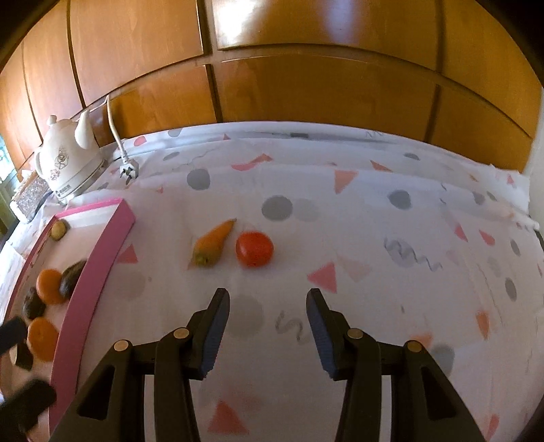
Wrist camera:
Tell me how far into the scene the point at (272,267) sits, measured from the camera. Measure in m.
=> 0.164
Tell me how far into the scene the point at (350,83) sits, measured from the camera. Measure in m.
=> 0.244
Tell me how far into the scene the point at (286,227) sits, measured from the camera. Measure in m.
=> 0.191
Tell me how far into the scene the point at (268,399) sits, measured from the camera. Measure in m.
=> 0.098
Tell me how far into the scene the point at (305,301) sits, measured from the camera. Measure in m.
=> 0.143
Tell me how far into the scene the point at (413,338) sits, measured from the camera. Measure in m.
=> 0.112
